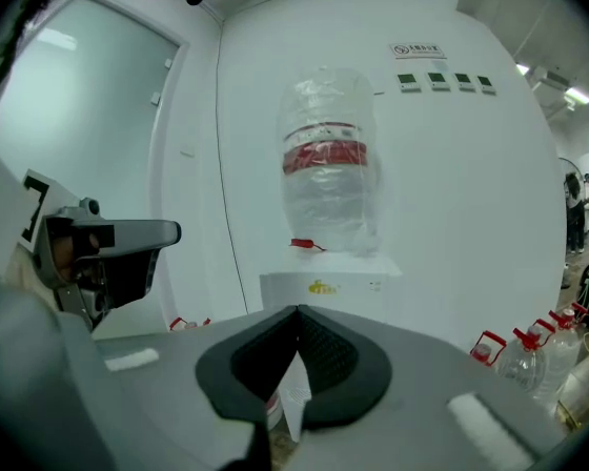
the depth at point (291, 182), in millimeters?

Roughly 371mm from the viewpoint.

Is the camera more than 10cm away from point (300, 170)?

Yes

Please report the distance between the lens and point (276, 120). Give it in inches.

Depth: 24.2in.

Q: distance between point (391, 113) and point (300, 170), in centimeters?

roughly 47.8cm

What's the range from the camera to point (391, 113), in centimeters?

Roughly 44.0cm.

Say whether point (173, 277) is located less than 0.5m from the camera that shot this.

No

